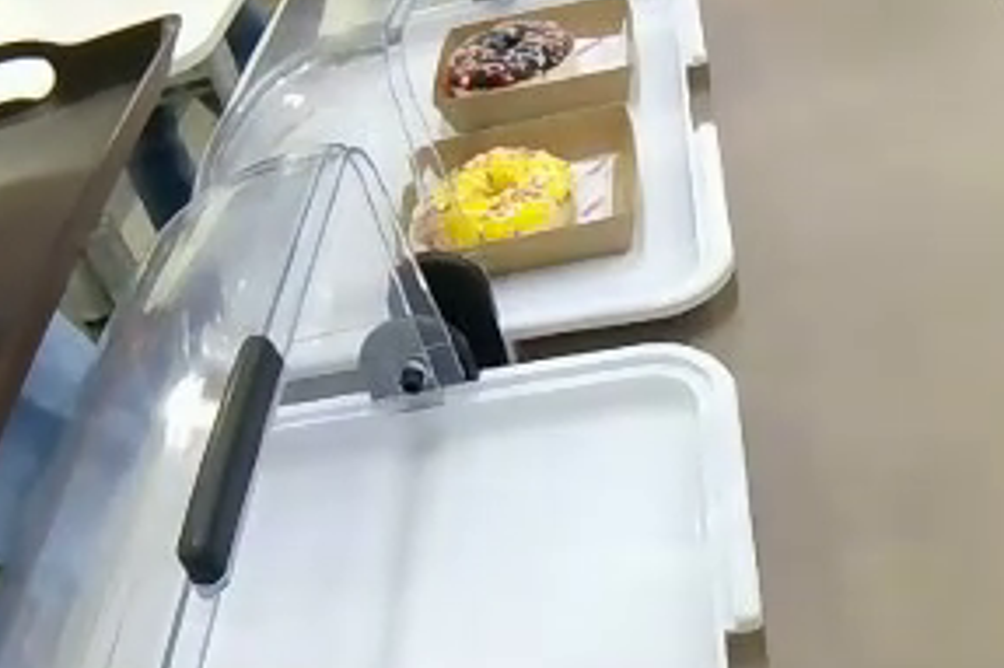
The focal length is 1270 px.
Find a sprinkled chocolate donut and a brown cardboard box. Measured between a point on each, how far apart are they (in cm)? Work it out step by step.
Sprinkled chocolate donut: pixel (502, 57), depth ≈ 85.6 cm
Brown cardboard box: pixel (603, 15), depth ≈ 93.3 cm
Offset across the image ≈ 8.9 cm
Depth offset = 93.3 - 85.6 = 7.7 cm
Straight-line distance = sqrt(offset across the image^2 + depth offset^2) = sqrt(8.9^2 + 7.7^2) = 11.8 cm
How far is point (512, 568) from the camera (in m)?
0.561
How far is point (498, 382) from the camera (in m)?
0.626
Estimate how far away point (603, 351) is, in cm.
66.8
